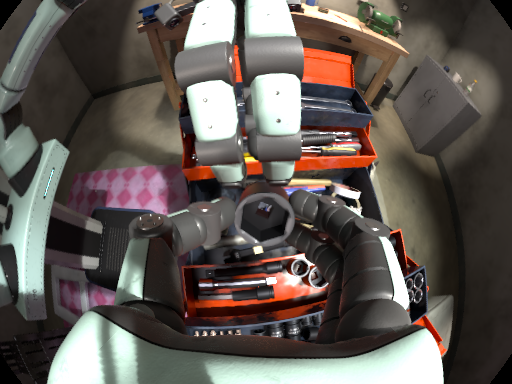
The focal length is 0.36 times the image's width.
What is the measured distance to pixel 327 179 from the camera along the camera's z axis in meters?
0.463

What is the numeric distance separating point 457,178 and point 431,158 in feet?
1.435

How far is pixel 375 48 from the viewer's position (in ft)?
2.696

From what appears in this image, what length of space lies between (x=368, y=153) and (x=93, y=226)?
1.229 m

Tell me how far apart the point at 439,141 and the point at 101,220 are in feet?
9.916

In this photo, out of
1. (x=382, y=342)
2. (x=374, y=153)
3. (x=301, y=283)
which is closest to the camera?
(x=382, y=342)

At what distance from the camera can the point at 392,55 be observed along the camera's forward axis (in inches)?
32.23

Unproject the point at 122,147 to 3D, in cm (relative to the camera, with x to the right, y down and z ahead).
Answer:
(-120.8, -40.3, 130.8)

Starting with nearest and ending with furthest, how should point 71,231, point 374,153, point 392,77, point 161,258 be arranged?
point 161,258 < point 374,153 < point 71,231 < point 392,77

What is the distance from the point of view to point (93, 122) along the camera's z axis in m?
1.444

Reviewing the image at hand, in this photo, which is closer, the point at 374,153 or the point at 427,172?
the point at 374,153

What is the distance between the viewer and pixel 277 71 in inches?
2.42

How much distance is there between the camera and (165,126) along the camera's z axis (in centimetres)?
139.6

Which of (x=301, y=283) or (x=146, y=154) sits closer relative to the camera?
(x=301, y=283)

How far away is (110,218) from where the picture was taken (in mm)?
822

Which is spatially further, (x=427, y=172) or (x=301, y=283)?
(x=427, y=172)

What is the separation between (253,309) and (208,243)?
8.42 inches

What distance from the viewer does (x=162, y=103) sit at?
1513mm

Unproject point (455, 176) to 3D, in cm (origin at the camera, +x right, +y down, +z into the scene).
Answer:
(226.2, -17.6, 116.2)

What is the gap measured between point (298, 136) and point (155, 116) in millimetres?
1811

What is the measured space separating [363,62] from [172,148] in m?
2.145

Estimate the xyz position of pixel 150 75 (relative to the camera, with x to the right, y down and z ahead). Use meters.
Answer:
(-1.225, -1.353, 1.564)

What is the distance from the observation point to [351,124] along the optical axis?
0.350 metres
